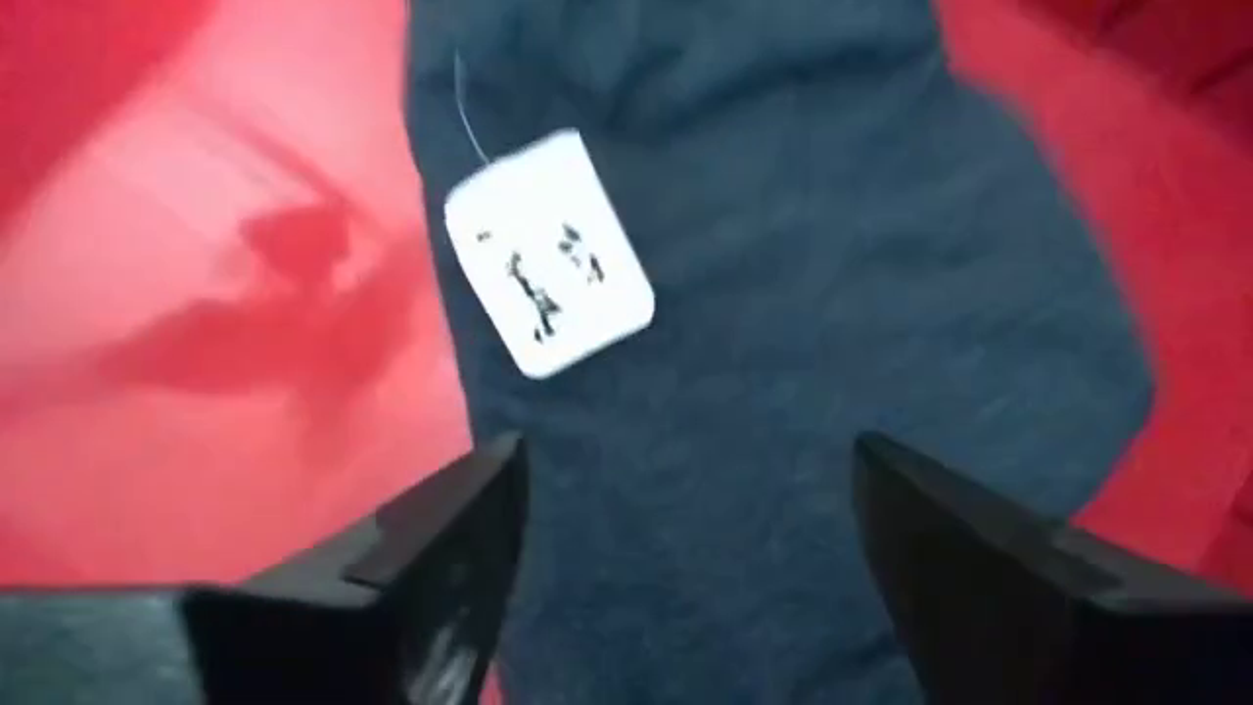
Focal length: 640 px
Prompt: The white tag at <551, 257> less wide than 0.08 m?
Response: Yes.

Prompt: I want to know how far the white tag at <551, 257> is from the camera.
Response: 0.148 m.

